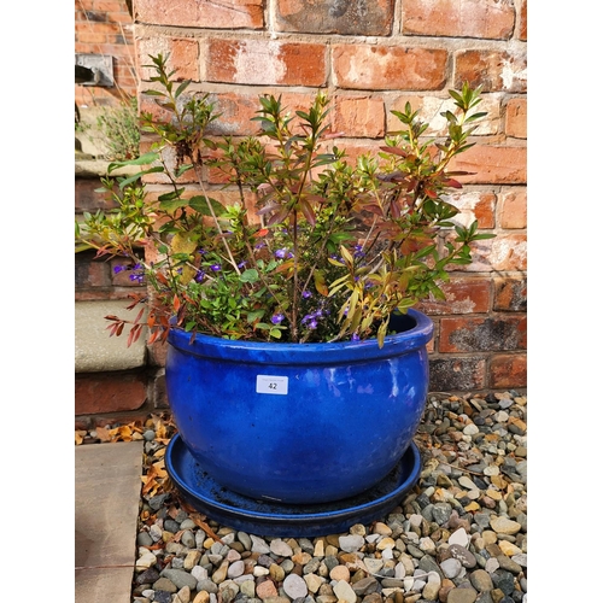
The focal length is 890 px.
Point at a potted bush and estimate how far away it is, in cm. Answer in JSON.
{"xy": [290, 293], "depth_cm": 148.0}
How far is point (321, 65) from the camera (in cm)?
172.9
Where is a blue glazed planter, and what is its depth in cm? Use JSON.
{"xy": [298, 409], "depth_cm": 136.3}
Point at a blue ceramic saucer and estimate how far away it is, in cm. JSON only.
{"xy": [279, 511], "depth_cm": 149.3}
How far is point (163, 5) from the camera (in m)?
1.662
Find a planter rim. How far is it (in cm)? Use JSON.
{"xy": [305, 349], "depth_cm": 134.9}
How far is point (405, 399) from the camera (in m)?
1.434
